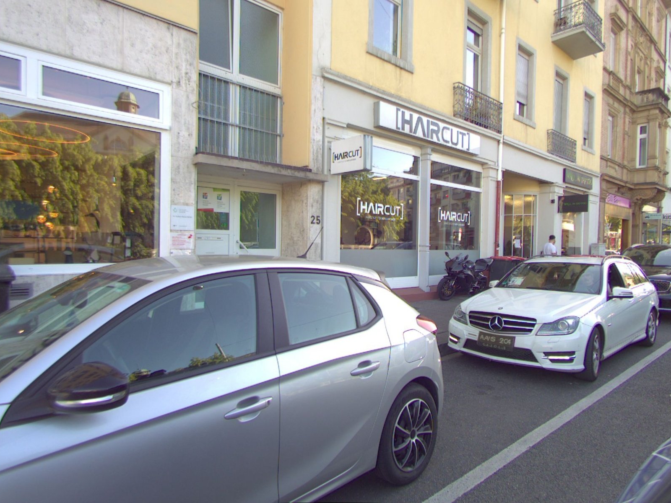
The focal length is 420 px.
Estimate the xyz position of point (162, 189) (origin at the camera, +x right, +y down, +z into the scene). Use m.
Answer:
(-2.51, -0.87, 5.97)

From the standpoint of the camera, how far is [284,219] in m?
8.27

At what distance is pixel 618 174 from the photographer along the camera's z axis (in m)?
19.0

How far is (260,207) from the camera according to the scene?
8931 mm

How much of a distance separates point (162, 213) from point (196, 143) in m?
1.14

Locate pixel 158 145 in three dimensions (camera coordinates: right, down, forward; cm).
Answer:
(-261, -150, 607)

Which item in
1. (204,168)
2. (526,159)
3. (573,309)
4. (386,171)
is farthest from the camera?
(526,159)

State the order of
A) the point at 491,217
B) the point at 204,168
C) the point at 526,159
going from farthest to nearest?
the point at 526,159 > the point at 491,217 > the point at 204,168

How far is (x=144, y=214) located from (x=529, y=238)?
14859mm

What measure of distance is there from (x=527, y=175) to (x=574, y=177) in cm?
202

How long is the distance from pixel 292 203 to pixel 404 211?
2987 mm

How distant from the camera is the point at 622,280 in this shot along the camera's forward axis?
6205 millimetres

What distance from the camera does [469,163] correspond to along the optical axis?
38.1ft

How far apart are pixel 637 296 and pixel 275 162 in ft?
19.0

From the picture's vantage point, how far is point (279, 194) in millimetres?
8294

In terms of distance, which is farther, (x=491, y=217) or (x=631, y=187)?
(x=631, y=187)

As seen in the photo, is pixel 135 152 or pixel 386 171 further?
pixel 386 171

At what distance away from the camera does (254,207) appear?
9.13 meters

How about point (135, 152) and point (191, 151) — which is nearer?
point (191, 151)

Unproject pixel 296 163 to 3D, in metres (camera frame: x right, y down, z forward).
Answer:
(-0.75, -1.61, 7.90)

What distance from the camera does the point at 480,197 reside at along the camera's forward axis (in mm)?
12267

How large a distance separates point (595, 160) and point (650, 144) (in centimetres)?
609

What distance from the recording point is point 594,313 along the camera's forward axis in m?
4.96
